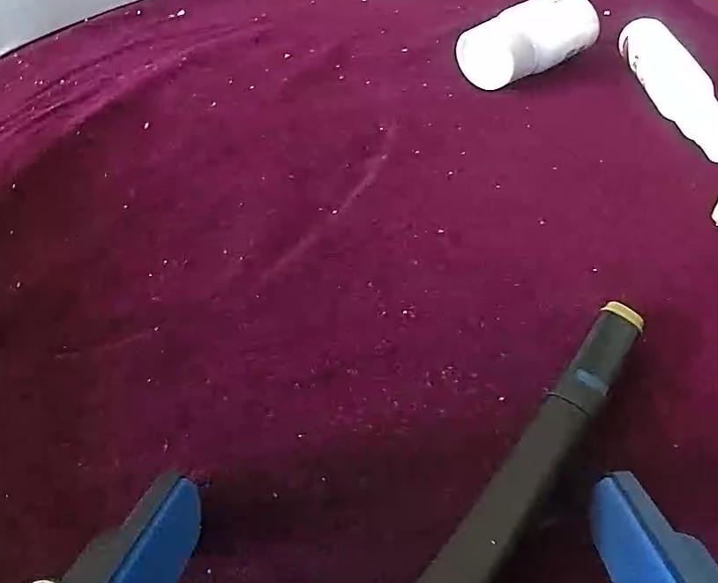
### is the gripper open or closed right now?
It's open.

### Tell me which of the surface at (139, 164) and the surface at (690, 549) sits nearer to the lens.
The surface at (690, 549).

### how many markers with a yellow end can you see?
Just one.

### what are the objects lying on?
They're on a dark magenta cloth scattered with small pale specks.

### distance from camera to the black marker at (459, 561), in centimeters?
9.0 cm.

